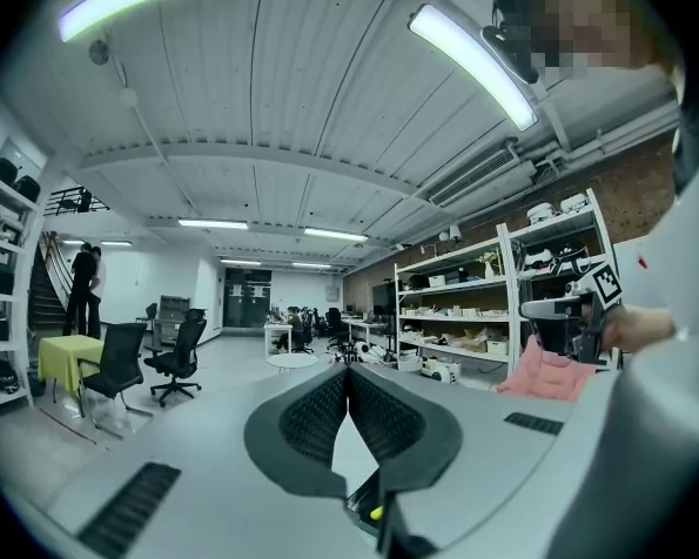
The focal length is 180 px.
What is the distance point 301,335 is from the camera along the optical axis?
4.202m

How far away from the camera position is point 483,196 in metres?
1.998

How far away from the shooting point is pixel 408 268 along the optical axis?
3078 millimetres

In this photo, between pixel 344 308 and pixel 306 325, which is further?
pixel 344 308

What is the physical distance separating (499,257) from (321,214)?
2976 mm

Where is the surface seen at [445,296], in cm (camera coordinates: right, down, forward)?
(176.3, 31.7, 303.1)

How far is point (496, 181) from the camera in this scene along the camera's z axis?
165.0 cm

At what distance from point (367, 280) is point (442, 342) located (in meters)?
3.698

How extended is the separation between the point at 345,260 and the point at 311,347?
2.977 m

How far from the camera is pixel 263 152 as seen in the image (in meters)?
1.605

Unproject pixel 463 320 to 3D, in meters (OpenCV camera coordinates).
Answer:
(1.461, 0.525, 2.040)

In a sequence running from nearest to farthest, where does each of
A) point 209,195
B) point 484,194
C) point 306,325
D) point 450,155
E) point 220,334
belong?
point 450,155, point 484,194, point 209,195, point 306,325, point 220,334

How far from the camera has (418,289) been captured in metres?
2.885

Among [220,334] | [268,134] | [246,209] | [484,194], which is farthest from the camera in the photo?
[220,334]

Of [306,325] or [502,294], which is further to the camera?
[306,325]

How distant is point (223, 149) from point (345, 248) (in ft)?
12.960

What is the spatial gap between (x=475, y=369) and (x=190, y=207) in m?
5.585

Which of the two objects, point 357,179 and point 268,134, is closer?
point 268,134

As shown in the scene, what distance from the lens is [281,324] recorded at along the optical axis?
4144mm

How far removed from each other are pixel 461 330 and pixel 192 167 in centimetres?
469.7

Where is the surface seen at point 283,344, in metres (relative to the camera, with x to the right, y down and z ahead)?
(-1.641, 1.646, 4.154)

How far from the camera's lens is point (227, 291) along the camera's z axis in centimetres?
533.2

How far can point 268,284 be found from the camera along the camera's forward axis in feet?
18.590
